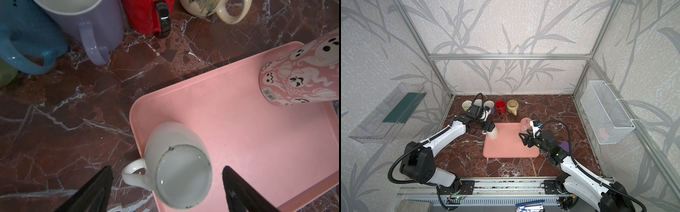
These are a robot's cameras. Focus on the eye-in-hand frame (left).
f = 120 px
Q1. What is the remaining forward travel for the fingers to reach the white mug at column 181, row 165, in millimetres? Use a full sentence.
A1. In the pointing direction, the distance still to close between the jaws and the white mug at column 181, row 165 is 8 millimetres.

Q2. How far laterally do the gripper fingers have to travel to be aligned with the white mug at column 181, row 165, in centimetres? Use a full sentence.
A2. Lining my fingers up with the white mug at column 181, row 165 takes a sideways move of 1.0 centimetres right.

